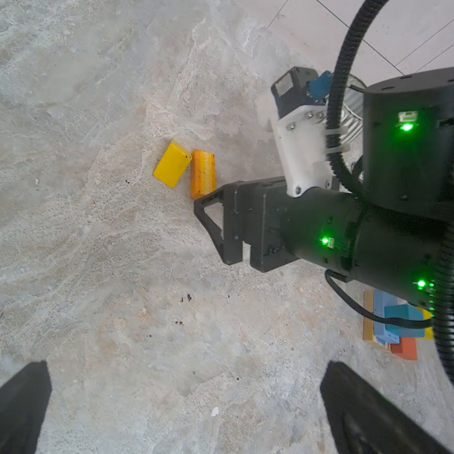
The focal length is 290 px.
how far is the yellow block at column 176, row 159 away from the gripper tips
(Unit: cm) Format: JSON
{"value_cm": 26}
